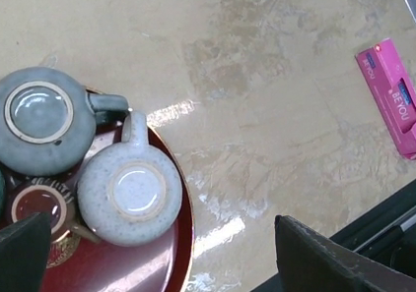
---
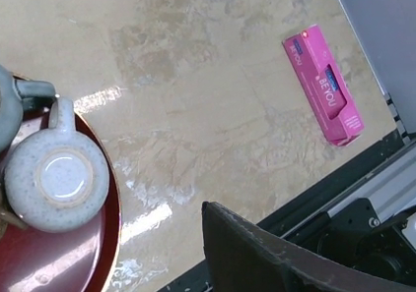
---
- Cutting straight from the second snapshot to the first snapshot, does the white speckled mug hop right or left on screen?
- right
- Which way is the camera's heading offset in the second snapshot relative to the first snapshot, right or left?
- right
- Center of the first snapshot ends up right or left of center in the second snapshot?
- left
